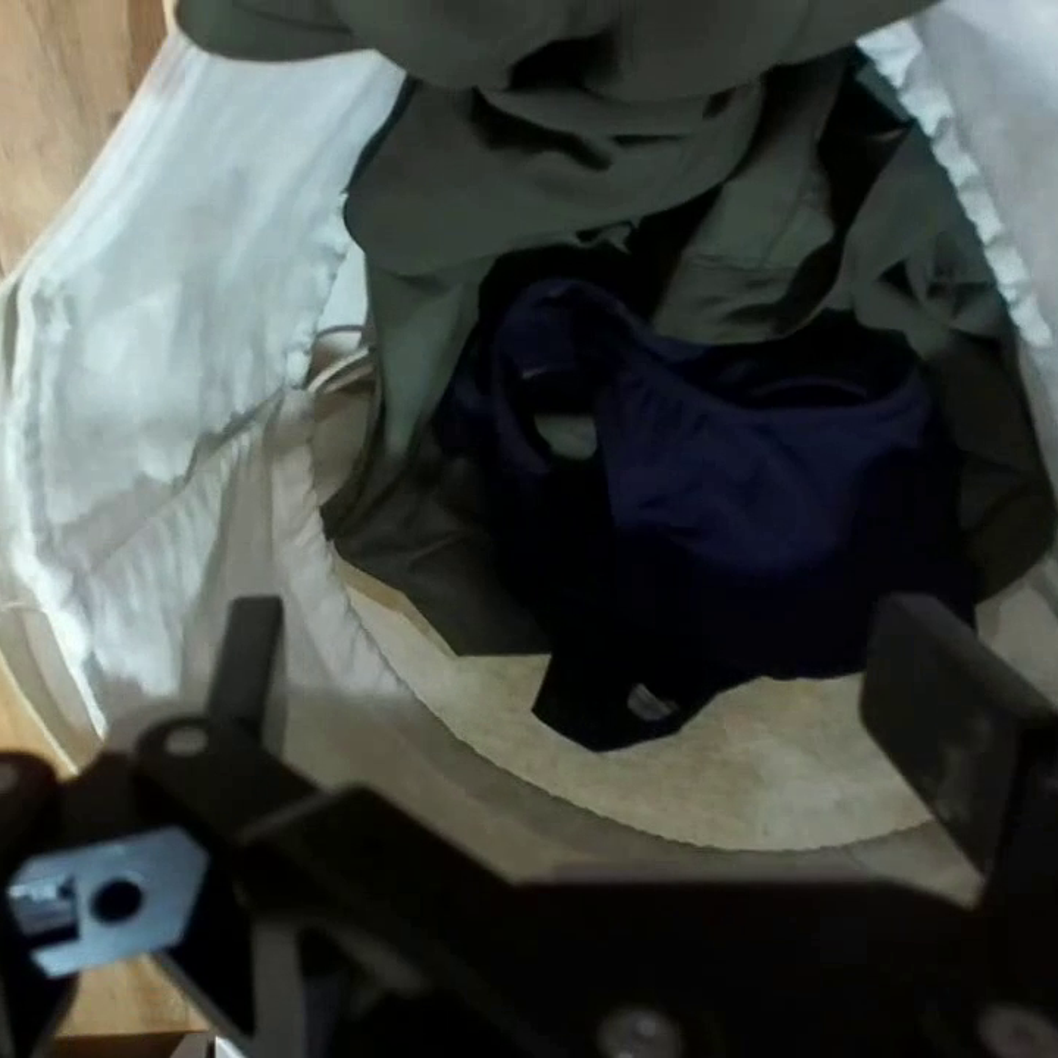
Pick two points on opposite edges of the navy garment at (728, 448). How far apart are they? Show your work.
Actual size ≈ 20.1 cm
Edges: (486, 530), (929, 381)
Size in the image = √((929 − 486)² + (530 − 381)²) = 467 px
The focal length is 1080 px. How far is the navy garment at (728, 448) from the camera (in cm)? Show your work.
Depth = focal length × actual size ÷ size in the image = 1080 × 20.1 ÷ 467 = 46.5 cm
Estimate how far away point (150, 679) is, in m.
0.290
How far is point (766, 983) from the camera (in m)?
0.085
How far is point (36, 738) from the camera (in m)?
1.377
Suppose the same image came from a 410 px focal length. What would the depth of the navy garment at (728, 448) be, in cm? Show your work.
Depth = focal length × actual size ÷ size in the image = 410 × 20.1 ÷ 467 = 17.6 cm
